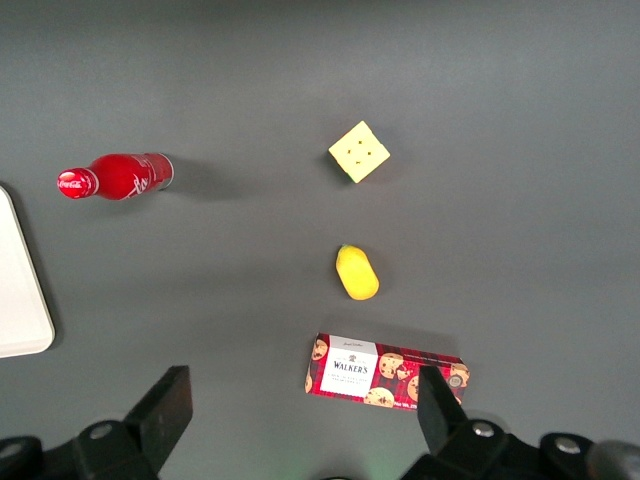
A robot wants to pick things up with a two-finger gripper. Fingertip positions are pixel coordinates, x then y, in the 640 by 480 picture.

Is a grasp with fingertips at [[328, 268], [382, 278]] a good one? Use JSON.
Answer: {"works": true}

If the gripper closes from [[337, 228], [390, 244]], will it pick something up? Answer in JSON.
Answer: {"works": false, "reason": "misses"}

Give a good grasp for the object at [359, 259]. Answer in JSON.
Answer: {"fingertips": [[334, 279], [375, 259]]}

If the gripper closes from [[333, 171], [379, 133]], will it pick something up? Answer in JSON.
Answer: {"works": true}

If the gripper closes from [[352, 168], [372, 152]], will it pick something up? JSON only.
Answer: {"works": false, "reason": "too_narrow"}

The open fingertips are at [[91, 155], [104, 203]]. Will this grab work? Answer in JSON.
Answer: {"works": true}

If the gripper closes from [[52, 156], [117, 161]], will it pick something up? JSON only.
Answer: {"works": false, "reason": "slips"}

